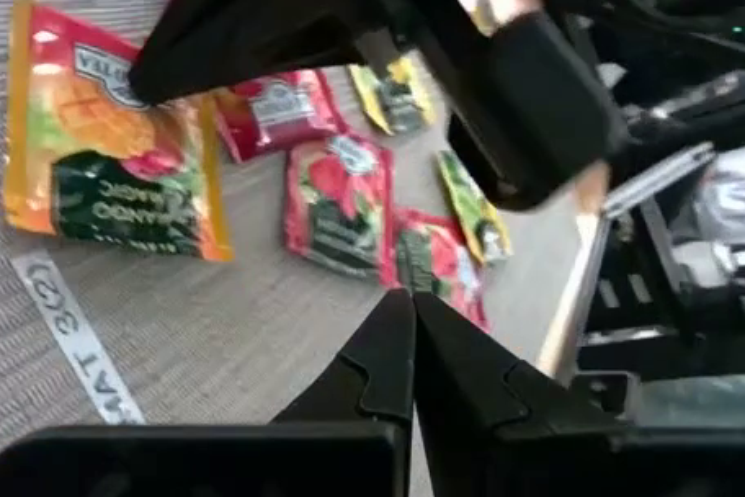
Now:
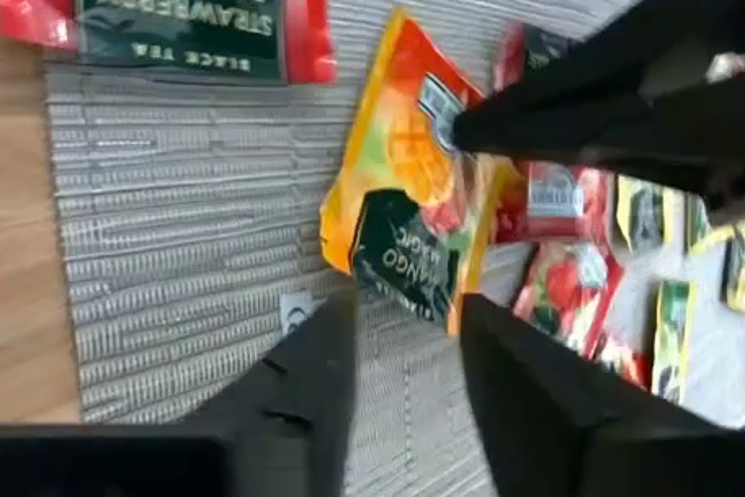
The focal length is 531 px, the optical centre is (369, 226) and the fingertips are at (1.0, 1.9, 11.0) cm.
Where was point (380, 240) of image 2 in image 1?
[84, 197]
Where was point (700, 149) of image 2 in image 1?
[303, 11]
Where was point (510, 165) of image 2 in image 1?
[222, 91]
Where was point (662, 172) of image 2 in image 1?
[322, 52]
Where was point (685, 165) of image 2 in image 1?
[308, 32]
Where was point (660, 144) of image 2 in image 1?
[282, 20]
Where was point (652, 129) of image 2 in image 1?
[270, 11]
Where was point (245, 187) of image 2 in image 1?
out of view
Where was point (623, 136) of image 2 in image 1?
[256, 25]
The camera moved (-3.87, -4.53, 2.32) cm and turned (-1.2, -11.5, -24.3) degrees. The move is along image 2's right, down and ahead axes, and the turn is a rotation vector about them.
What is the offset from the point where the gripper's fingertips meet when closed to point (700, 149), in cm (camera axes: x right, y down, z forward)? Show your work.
In image 1: (303, 11)
Lens distortion: small
With the camera's turn undone = (303, 11) rotated by (1.2, 11.5, 24.3) degrees = (506, 10)
Disparity in x = 506 - 700 = -194 px
Pixels from centre = 506 - 369 = 137 px
Depth = (focal length × move right - pixels from centre × move ahead) / disparity = (531 × (-3.87) - 137 × 2.32) / (-194) = (-2054.97 - 317.84) / (-194) = -2372.81 / (-194) = 12.2 cm
Right of the camera = (x - centre x) × depth / focal length = (700 - 369) × 12.2 / 531 = 7.6 cm
Down from the camera = (y - centre y) × depth / focal length = (149 - 226) × 12.2 / 531 = -1.8 cm
Offset = (right, down, depth) - fingertips = (7.6, -1.8, 12.2) - (1.0, 1.9, 11.0) = (6.6, -3.7, 1.2) cm
If I closed now, would that point be between the fingertips? no
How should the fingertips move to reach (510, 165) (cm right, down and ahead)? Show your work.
In image 1: (222, 91)
Lens distortion: small
With the camera's turn undone = (222, 91) rotated by (1.2, 11.5, 24.3) degrees = (397, 57)
Disparity in x = 397 - 510 = -113 px
Pixels from centre = 397 - 369 = 28 px
Depth = (focal length × move right - pixels from centre × move ahead) / disparity = (531 × (-3.87) - 28 × 2.32) / (-113) = (-2054.97 - 64.96) / (-113) = -2119.93 / (-113) = 18.8 cm
Right of the camera = (x - centre x) × depth / focal length = (510 - 369) × 18.8 / 531 = 5.0 cm
Down from the camera = (y - centre y) × depth / focal length = (165 - 226) × 18.8 / 531 = -2.2 cm
Offset = (right, down, depth) - fingertips = (5.0, -2.2, 18.8) - (1.0, 1.9, 11.0) = (4.0, -4.1, 7.8) cm
If I closed now, would that point be between the fingertips? no
